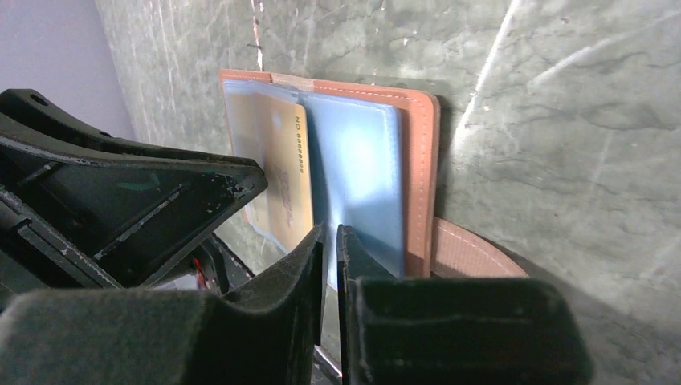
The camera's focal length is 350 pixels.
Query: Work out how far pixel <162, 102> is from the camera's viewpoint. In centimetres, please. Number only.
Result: 36.8
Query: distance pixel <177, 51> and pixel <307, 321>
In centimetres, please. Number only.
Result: 27.4
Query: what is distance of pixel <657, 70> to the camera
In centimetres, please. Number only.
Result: 6.4
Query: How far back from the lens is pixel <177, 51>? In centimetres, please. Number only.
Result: 27.9
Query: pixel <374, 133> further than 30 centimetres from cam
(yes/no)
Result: no
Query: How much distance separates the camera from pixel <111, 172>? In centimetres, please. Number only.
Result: 14.9
